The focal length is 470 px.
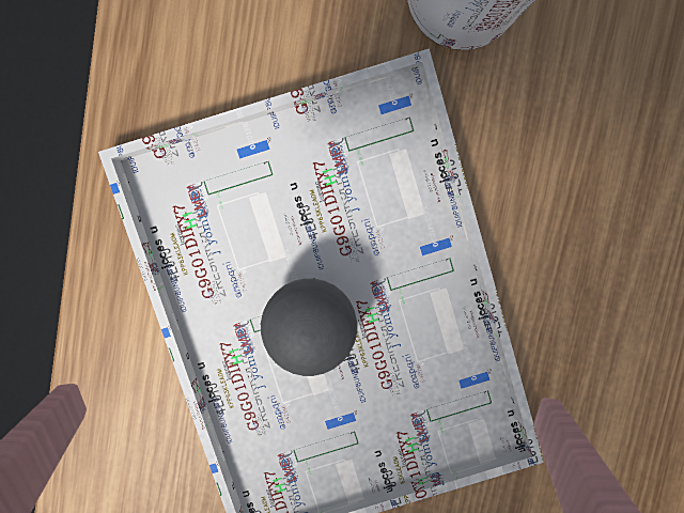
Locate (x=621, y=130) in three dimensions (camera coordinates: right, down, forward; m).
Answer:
(0.136, -0.061, 0.227)

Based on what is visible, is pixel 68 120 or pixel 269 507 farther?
pixel 68 120

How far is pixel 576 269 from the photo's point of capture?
233mm

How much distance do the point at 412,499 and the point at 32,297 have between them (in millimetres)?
1150

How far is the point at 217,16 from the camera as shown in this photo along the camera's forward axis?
21.9 centimetres

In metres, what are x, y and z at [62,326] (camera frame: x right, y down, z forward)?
(-0.138, 0.034, 0.231)

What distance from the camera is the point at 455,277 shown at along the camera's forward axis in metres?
0.23

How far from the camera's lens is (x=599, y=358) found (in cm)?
23.8

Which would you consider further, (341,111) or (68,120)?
(68,120)

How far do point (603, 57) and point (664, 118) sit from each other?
0.139 ft

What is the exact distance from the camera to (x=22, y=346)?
1105 mm

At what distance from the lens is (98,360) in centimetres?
23.3

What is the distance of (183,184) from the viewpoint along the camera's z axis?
0.22 metres

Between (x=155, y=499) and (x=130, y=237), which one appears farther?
(x=155, y=499)

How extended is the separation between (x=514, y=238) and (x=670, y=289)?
8.4 centimetres

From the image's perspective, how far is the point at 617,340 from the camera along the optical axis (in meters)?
0.24

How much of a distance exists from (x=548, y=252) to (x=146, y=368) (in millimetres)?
208
